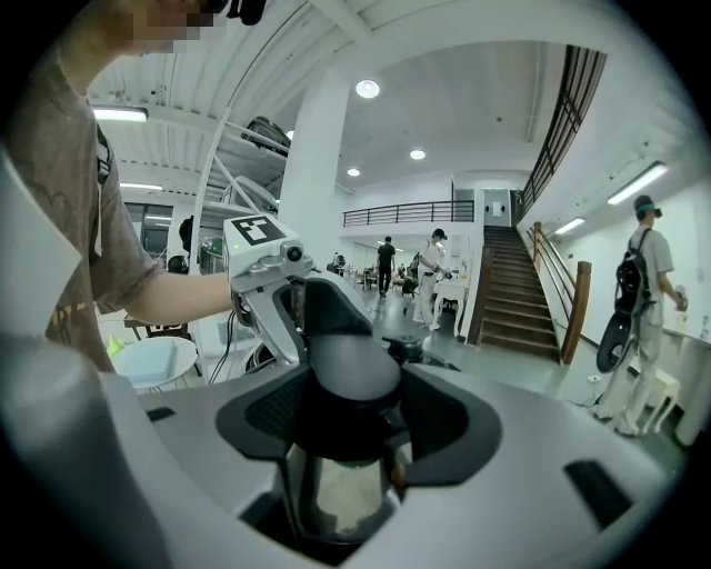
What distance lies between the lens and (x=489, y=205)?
17.510ft

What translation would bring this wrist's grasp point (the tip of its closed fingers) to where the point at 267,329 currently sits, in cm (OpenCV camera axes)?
(-6.2, -1.4, 1.3)

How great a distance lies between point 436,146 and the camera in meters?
4.522

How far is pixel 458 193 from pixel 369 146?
152.67 inches

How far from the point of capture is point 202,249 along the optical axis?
839 millimetres

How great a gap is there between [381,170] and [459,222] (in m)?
3.866

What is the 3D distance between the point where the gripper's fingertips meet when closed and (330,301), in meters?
0.082

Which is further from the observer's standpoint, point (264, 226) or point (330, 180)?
point (330, 180)

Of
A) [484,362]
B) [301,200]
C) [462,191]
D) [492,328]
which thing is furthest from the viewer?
[462,191]

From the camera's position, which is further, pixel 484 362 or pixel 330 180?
pixel 484 362

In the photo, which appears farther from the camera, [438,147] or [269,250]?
[438,147]

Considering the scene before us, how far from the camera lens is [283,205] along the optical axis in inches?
34.82

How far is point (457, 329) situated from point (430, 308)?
55.3 centimetres

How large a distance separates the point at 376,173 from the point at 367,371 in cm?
811.1

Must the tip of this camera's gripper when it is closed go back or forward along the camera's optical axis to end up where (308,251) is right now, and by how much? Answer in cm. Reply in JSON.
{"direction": "forward", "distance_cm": 80.7}

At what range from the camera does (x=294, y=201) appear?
828 millimetres

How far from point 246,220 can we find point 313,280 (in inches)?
4.40

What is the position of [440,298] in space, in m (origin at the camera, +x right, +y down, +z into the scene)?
(1.285, 0.275, 2.358)

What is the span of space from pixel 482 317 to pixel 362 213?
21.942ft

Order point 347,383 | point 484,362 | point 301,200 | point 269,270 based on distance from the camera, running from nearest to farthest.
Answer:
point 347,383, point 269,270, point 301,200, point 484,362

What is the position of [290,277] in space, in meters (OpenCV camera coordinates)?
(-0.072, -0.003, 0.178)

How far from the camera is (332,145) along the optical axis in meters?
0.901

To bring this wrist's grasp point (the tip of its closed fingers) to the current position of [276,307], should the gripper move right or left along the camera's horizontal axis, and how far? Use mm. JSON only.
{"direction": "left", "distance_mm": 63}

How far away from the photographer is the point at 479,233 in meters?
1.881

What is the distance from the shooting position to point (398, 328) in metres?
2.518

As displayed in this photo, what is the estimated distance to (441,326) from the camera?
2.630m

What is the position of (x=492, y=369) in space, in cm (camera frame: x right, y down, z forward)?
(144.3, 94.0, 134.0)
